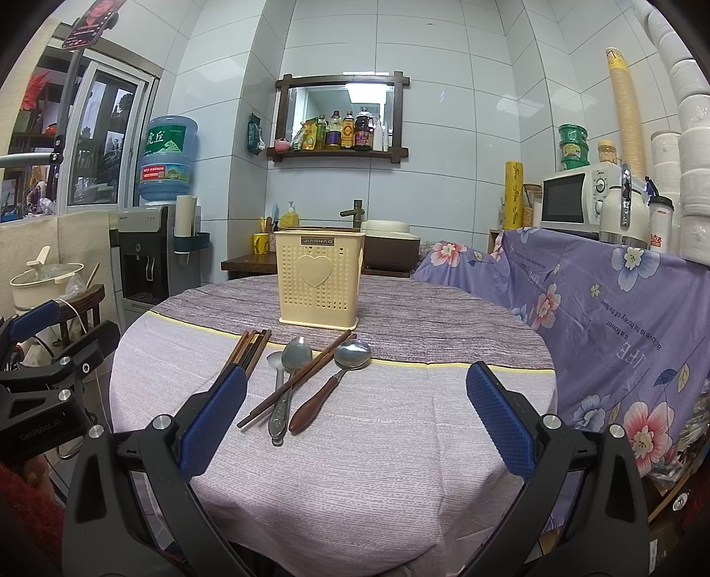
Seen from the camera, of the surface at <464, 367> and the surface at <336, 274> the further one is the surface at <336, 274>.
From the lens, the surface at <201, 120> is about 99 cm away.
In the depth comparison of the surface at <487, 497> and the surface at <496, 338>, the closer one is the surface at <487, 497>.
